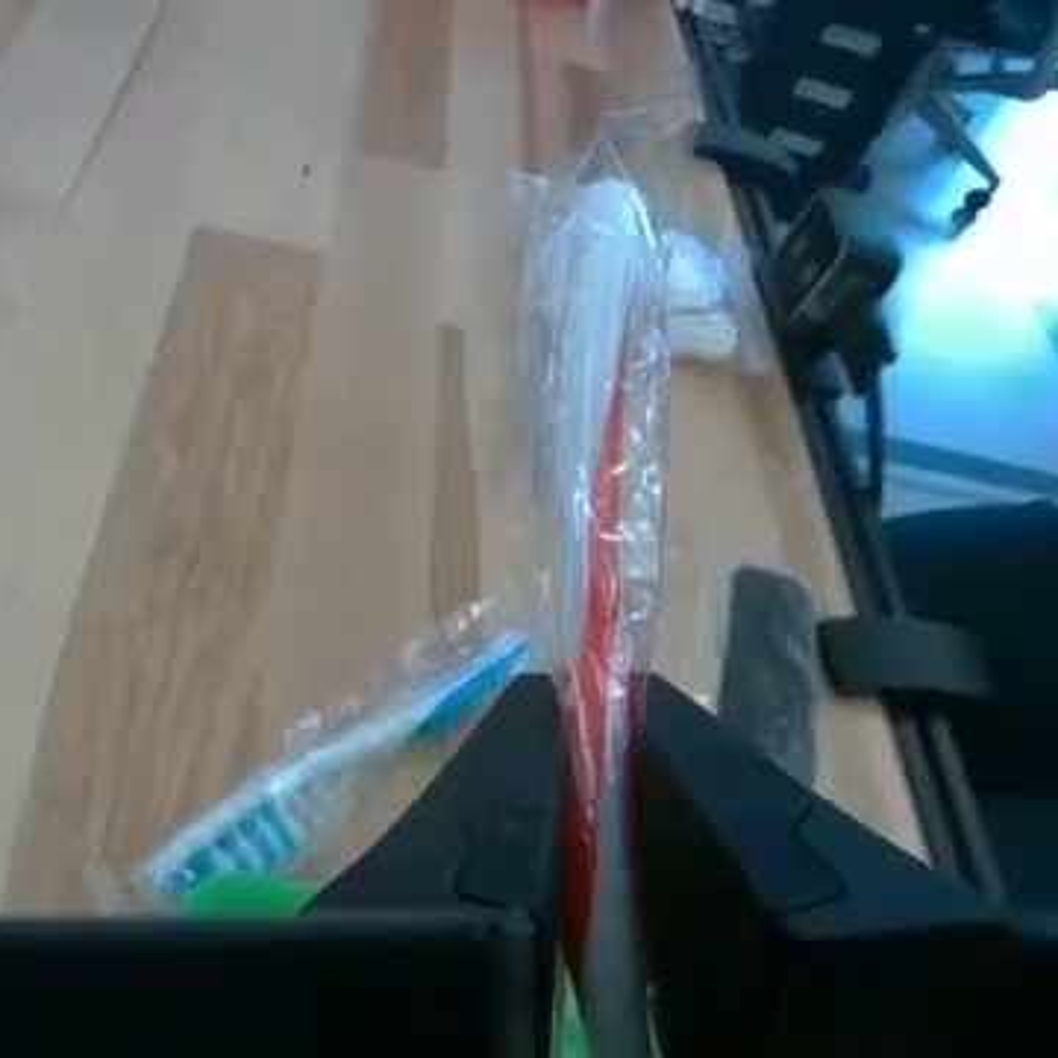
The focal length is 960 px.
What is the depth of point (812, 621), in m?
0.30
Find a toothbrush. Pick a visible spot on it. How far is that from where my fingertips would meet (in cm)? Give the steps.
Where the fingertips would meet: pixel (600, 704), depth ≈ 11.0 cm
Toothbrush: pixel (248, 836), depth ≈ 20.8 cm
Ahead = object depth - fingertip depth = 20.8 - 11.0 = 9.8 cm
Right of the fingertips ≈ -6.8 cm
Down from the fingertips ≈ 4.6 cm
Straight-line distance = sqrt(ahead^2 + right^2 + down^2) = sqrt(9.8^2 + (-6.8)^2 + 4.6^2) = 12.8 cm
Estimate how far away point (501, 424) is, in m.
0.32
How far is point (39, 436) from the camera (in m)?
0.27
